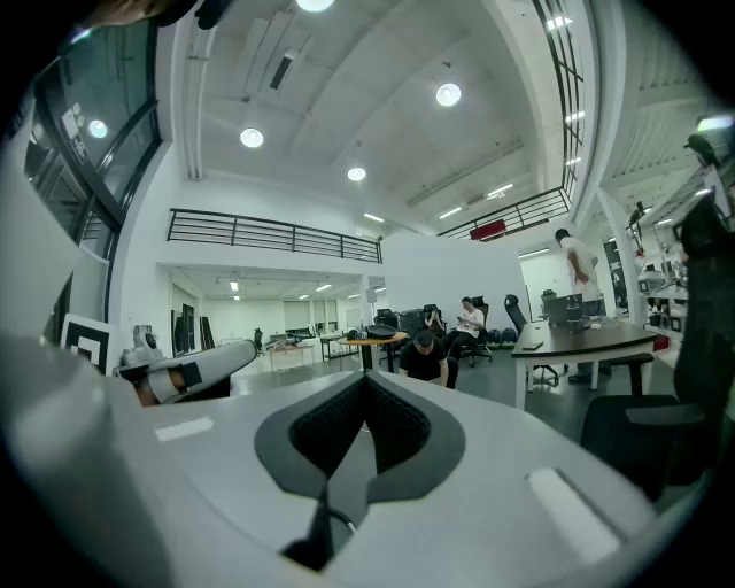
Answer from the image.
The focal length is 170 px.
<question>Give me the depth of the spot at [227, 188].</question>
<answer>3.32 m</answer>
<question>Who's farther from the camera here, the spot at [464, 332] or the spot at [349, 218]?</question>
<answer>the spot at [349, 218]</answer>
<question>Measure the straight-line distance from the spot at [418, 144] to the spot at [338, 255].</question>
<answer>4.19 m</answer>
